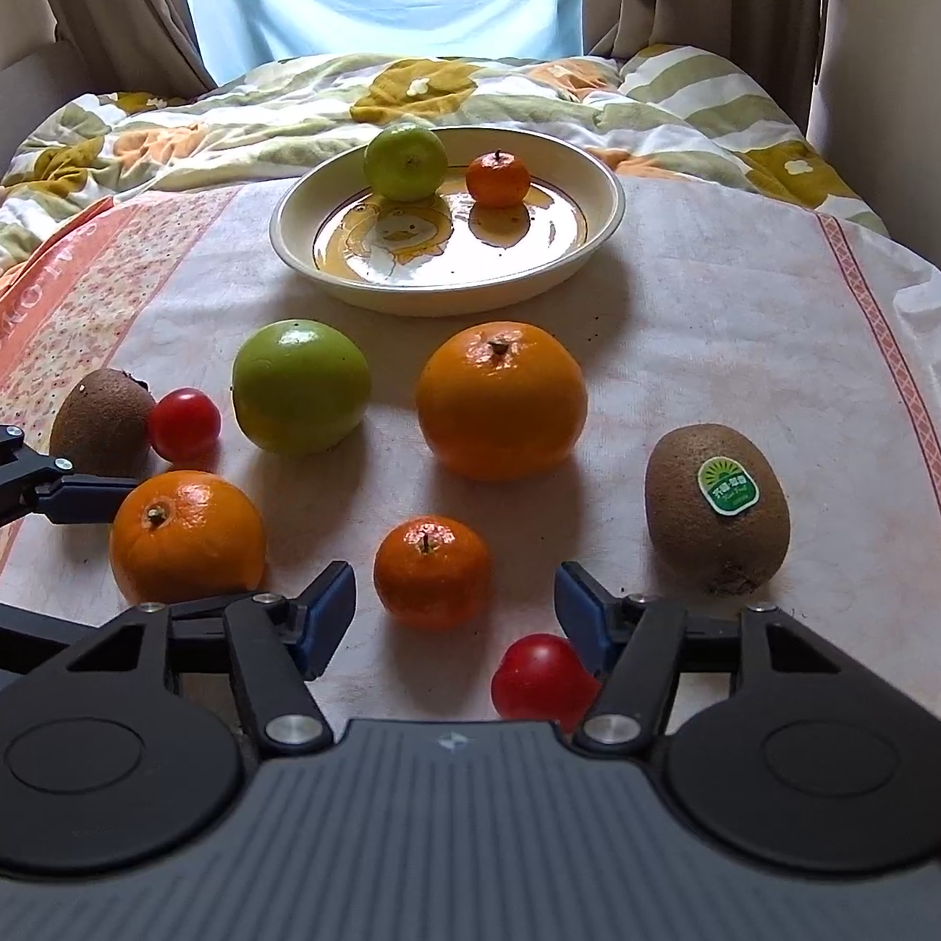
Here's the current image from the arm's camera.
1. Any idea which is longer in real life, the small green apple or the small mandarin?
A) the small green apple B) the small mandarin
A) the small green apple
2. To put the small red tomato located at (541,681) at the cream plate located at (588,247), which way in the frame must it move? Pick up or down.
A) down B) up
B) up
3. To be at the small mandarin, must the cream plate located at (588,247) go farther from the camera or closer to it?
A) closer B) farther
A) closer
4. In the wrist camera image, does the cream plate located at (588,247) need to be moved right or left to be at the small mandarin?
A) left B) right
A) left
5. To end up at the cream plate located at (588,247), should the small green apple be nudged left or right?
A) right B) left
A) right
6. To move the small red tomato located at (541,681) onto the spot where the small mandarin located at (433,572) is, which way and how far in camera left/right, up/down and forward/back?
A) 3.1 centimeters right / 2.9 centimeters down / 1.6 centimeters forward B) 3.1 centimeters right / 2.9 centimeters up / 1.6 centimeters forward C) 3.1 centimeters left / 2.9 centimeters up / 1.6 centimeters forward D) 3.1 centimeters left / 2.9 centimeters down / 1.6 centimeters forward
C) 3.1 centimeters left / 2.9 centimeters up / 1.6 centimeters forward
